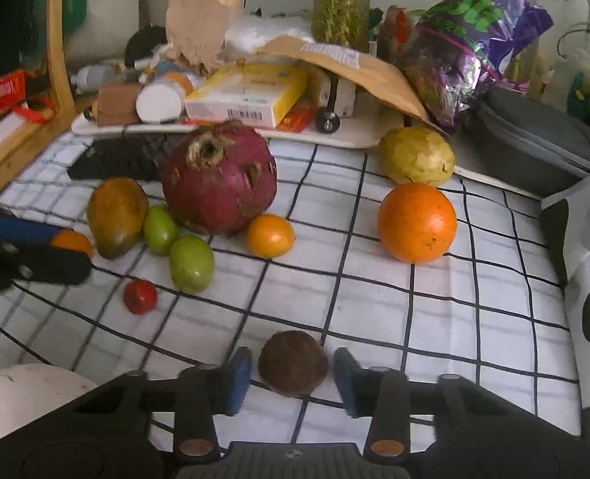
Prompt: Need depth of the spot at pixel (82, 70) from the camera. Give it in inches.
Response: 26.1 in

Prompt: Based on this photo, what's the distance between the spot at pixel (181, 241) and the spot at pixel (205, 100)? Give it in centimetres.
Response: 20.1 cm

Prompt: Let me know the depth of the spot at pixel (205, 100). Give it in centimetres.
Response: 32.1 cm

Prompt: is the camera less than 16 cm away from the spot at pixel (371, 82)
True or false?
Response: false

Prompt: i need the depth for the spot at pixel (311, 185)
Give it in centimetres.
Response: 26.4 cm

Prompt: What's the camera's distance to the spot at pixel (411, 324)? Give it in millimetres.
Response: 177 mm

